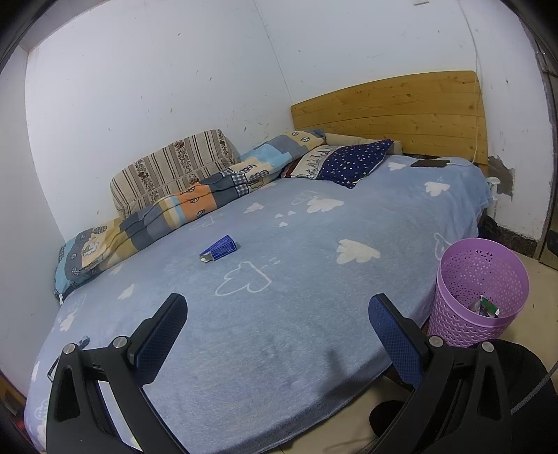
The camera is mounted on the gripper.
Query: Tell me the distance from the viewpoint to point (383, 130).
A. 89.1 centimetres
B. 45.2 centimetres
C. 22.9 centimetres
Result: A.
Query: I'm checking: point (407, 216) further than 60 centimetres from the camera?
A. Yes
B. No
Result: B.
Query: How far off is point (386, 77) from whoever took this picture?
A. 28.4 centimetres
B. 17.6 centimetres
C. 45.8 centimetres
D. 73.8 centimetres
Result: D.
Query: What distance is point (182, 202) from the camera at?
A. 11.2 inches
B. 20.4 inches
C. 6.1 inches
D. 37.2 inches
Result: D.
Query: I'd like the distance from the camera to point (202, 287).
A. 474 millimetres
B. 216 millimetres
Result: A.
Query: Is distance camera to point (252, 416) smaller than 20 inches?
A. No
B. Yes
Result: B.
